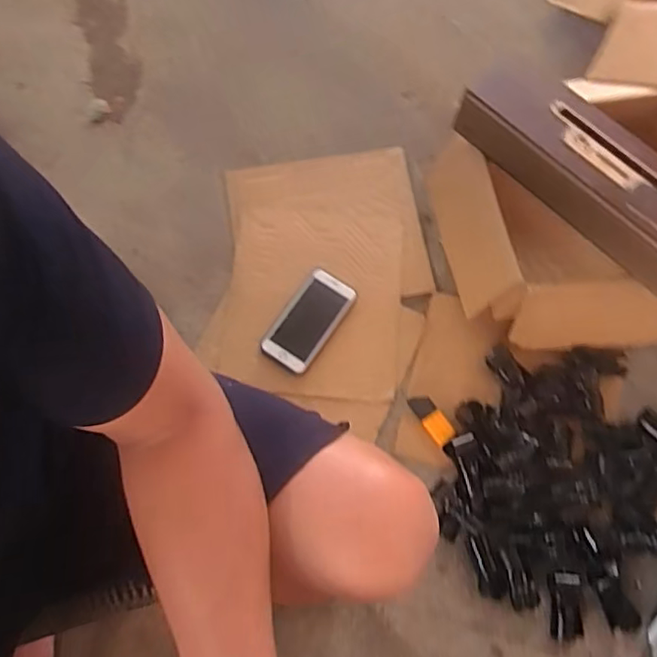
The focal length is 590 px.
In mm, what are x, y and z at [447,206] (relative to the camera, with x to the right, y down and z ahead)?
(196, -202, 984)

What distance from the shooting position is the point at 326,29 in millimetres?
1109

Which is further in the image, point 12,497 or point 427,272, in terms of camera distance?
point 427,272

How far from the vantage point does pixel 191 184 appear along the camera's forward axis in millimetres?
998

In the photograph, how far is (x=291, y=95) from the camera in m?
1.064

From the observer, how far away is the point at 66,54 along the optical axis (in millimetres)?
1128

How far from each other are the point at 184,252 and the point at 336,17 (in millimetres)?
554

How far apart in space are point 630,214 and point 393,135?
1.408 ft

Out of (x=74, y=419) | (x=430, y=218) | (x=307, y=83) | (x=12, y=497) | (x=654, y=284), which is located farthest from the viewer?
(x=307, y=83)

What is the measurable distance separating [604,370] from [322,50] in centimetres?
74.1

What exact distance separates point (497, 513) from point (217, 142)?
74.8 cm

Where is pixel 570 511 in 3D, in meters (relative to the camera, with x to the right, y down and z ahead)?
(0.322, 0.243, 0.803)

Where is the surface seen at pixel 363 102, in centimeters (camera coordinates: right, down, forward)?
(6.1, -40.2, 105.4)

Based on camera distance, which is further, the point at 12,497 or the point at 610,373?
the point at 610,373

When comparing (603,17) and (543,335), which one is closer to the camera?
(543,335)

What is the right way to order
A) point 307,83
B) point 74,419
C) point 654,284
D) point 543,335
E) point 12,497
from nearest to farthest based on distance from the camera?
point 74,419, point 12,497, point 654,284, point 543,335, point 307,83

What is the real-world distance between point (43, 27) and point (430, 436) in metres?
1.092

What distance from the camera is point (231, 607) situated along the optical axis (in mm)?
382

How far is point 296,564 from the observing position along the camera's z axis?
43.1cm

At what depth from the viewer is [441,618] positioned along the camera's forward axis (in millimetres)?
784

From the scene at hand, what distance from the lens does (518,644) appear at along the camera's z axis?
77.4 centimetres

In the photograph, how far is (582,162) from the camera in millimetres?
750

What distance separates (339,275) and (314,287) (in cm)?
4.9
